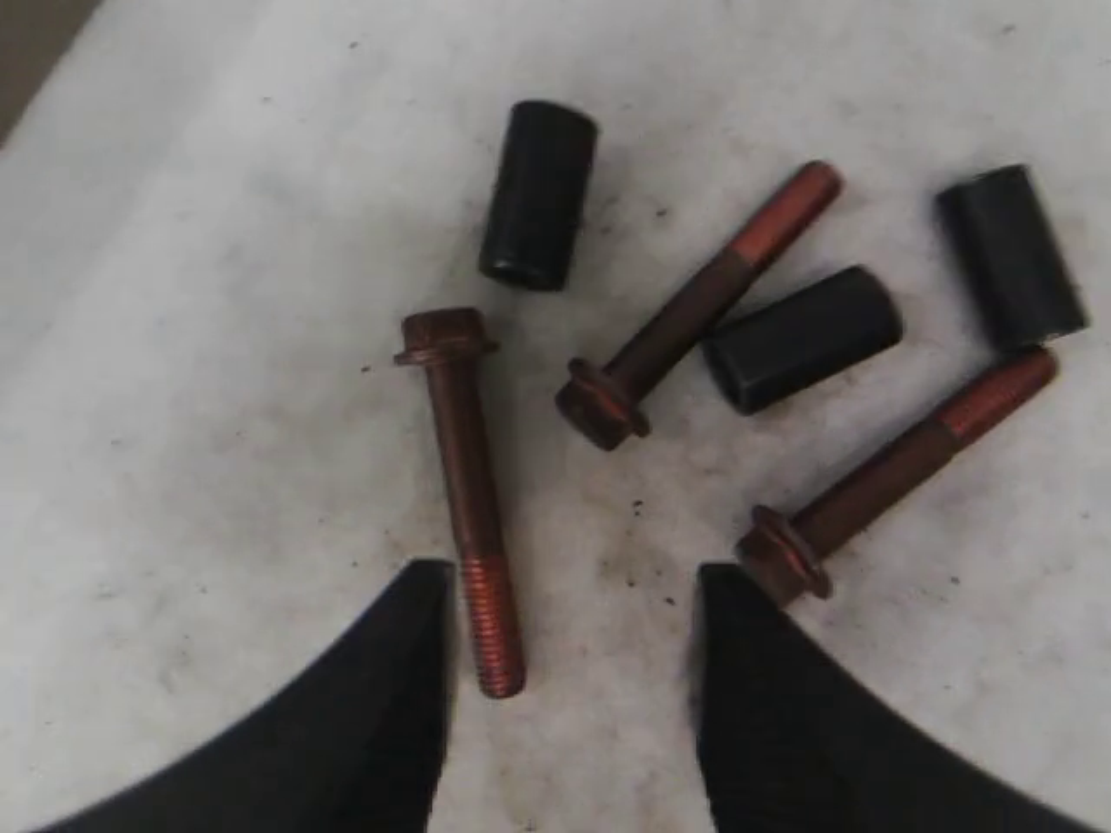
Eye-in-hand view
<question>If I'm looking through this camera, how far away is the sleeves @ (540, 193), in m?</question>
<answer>Depth: 0.160 m.</answer>
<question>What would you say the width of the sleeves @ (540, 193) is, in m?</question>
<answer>I'd estimate 0.017 m.</answer>
